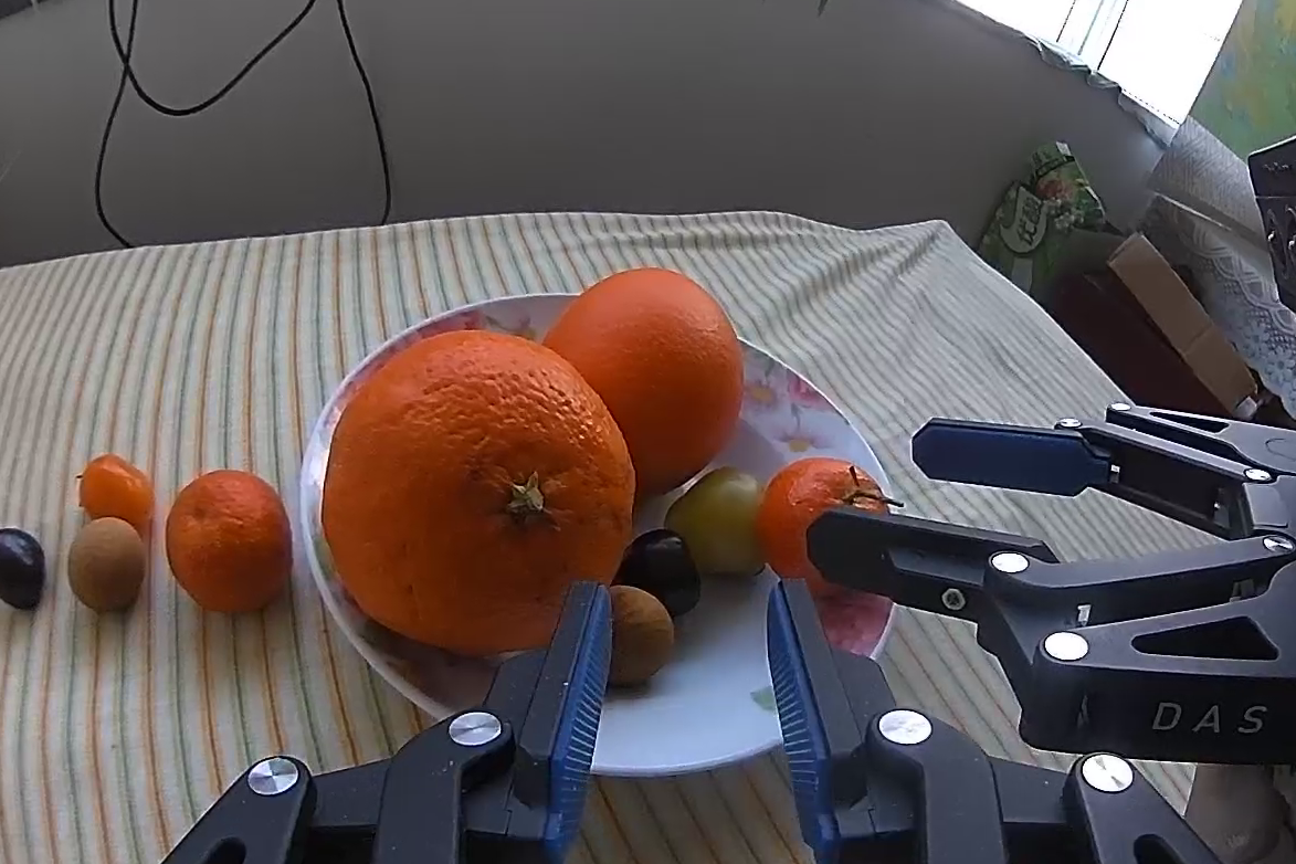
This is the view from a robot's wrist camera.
- If you cut the picture in two and binned the half with the small orange fruit located at <115, 491>, which half, left or right, did you bin? Answer in JSON.
- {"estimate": "left"}
- Pulling the small orange fruit located at <115, 491> toward the side edge of the photo it's closest to: left or right? Answer in JSON.
- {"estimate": "left"}
